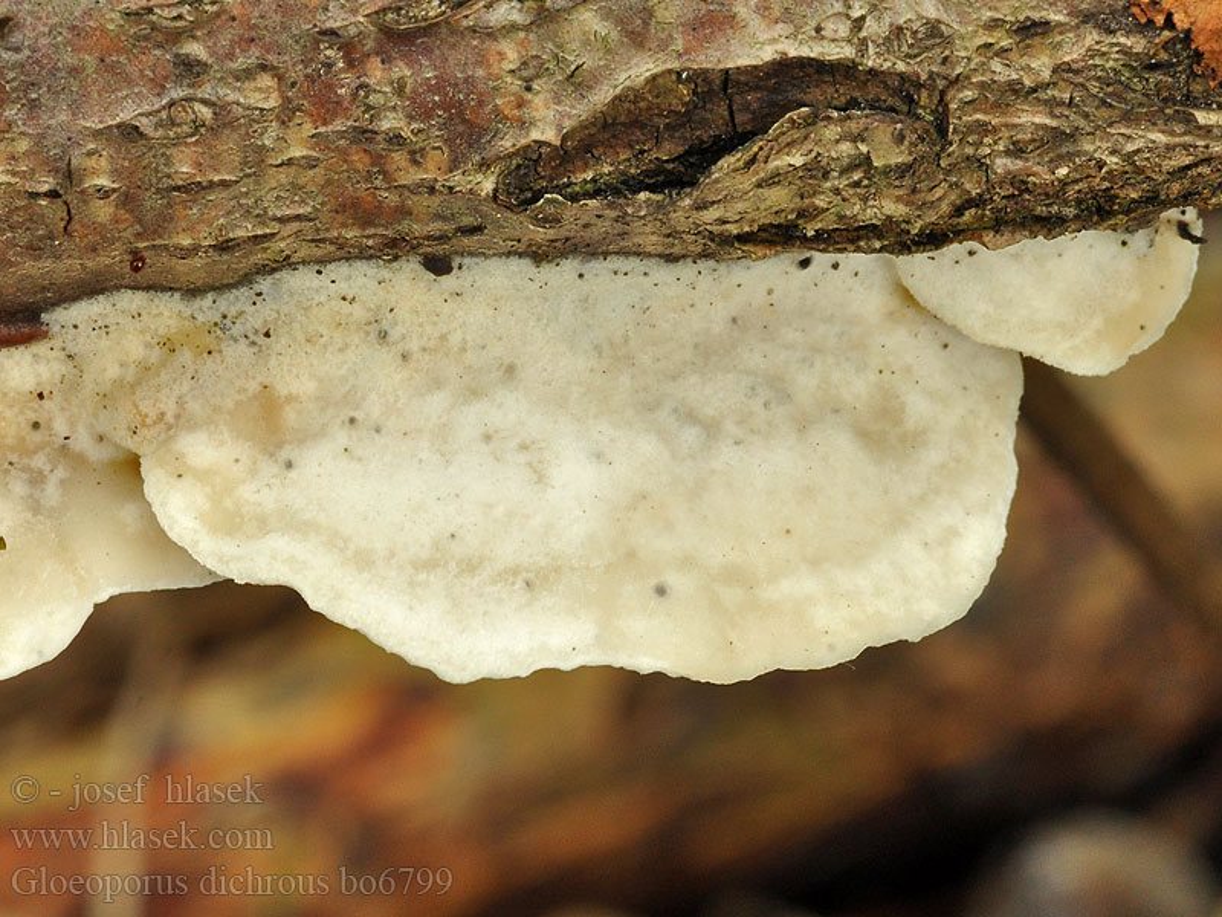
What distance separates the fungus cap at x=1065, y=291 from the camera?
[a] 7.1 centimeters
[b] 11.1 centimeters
a
